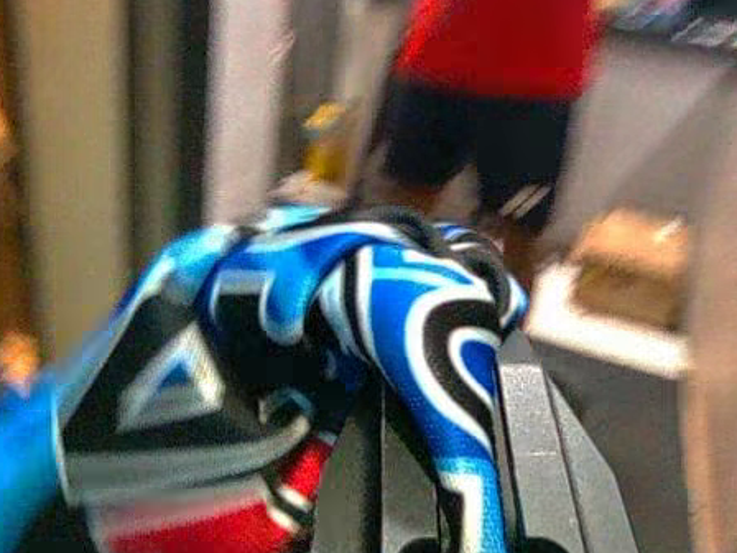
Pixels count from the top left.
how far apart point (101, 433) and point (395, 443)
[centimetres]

Roughly 5.4 centimetres

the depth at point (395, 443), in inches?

Roughly 3.2 inches

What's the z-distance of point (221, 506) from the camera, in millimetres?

Roughly 105 millimetres

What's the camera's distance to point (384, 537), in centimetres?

Roughly 7.2 centimetres

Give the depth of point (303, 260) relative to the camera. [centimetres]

Roughly 9.7 centimetres

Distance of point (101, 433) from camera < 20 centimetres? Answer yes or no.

Yes

